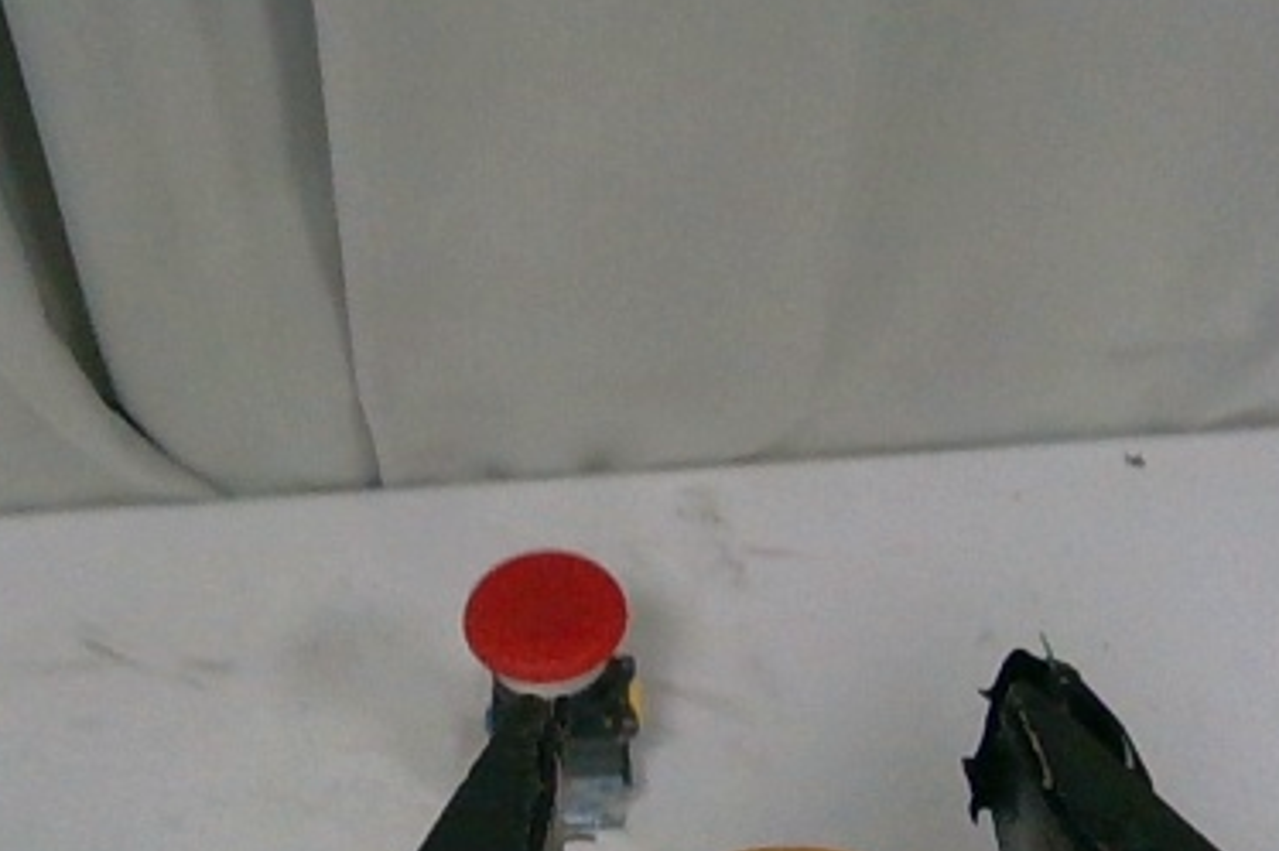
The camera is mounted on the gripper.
Input: So how far away from us is the red-capped button in this picture, in m? Roughly is fine.
Output: About 0.32 metres.
Input: Width of the red-capped button please. Give it in m. Roughly is fine.
Output: About 0.04 metres.
